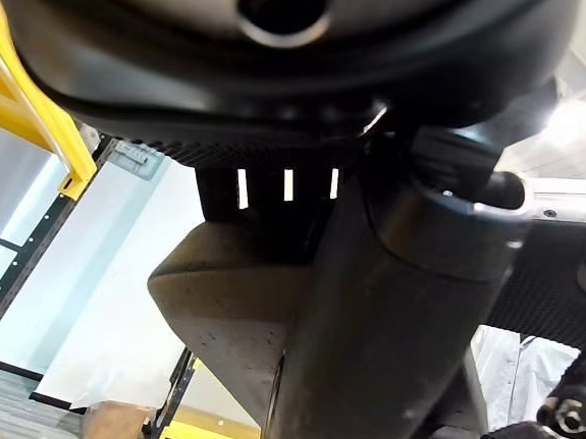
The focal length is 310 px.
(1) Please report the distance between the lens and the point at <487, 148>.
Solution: Approximately 6.0 cm
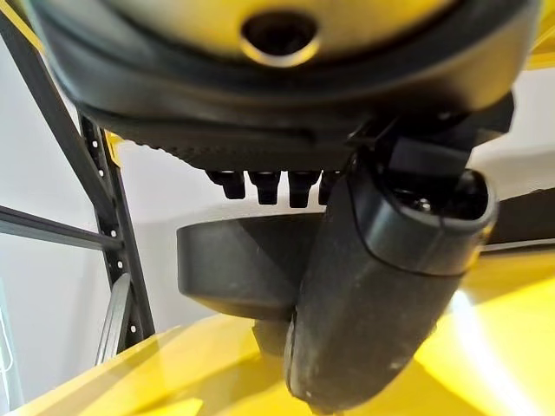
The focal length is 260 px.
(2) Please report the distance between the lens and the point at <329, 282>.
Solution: Approximately 7.3 cm
